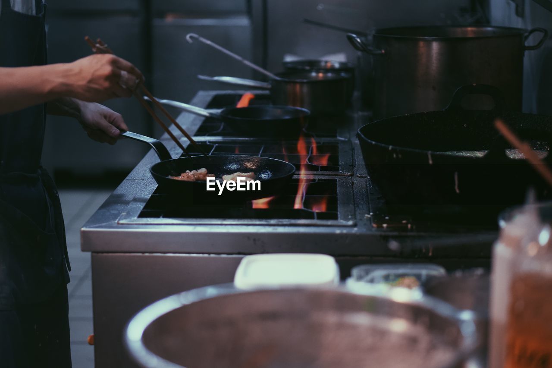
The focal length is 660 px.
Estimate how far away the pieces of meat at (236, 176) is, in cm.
148.4
